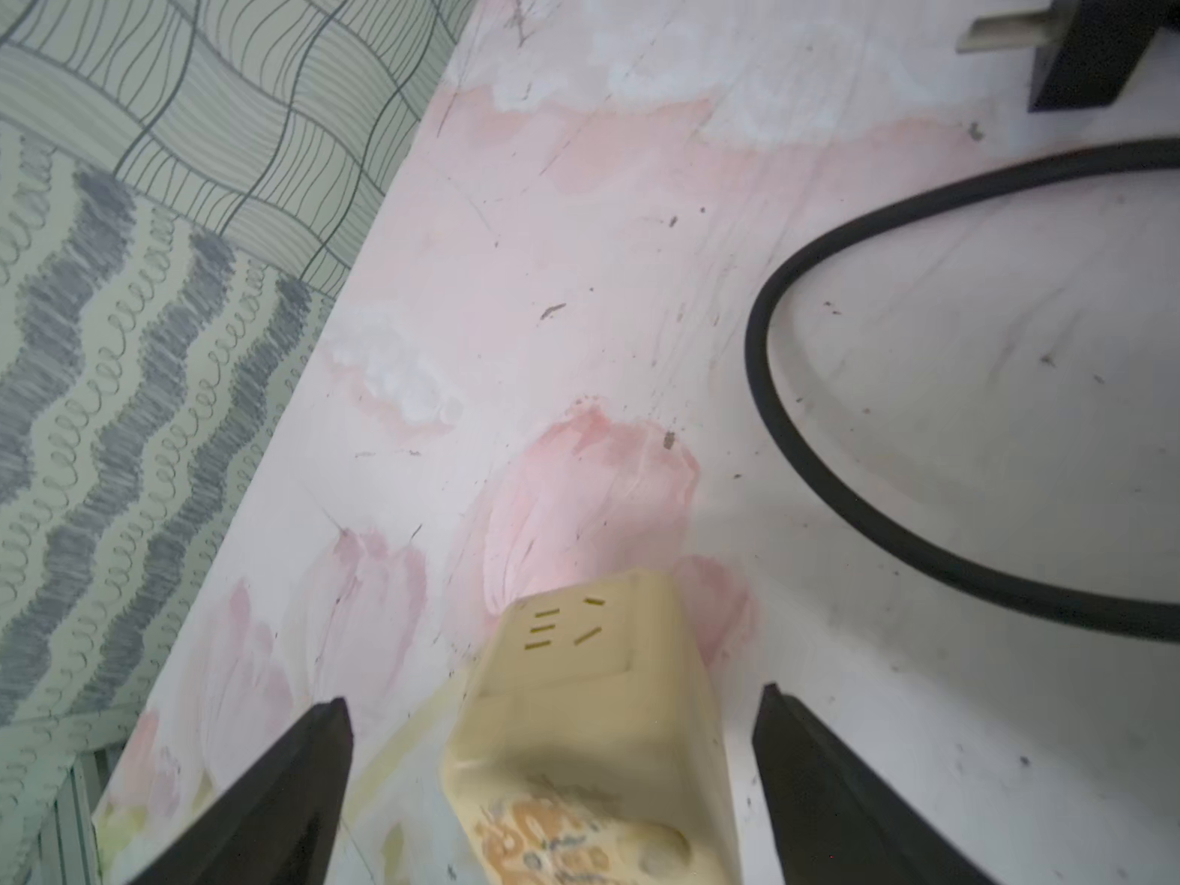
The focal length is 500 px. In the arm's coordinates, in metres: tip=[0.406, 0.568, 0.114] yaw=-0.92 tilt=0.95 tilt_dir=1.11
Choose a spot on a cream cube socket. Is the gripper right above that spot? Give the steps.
Cream cube socket: at (585, 763)
Spot straight below the gripper: (576, 721)
Offset right in the image ≈ 0.002 m
Offset up in the image ≈ -0.007 m
Image right, in the arm's axes = (cos(yaw), sin(yaw)) = (cos(-0.92), sin(-0.92)) = (0.606, -0.796)
Image up, in the arm's axes = (-sin(yaw), cos(yaw)) = (0.796, 0.606)
Move = offset right × image right + offset up × image up = 0.002 × (0.606, -0.796) + (-0.007) × (0.796, 0.606) = (-0.004, -0.006) m
Target = tip + move = (0.406, 0.568) + (-0.004, -0.006) = (0.402, 0.562) m
Distance to move = √((-0.004)² + (-0.006)²) = 0.007 m
Lined up (within 0.02 m)? 0.007 < 0.02, so yes
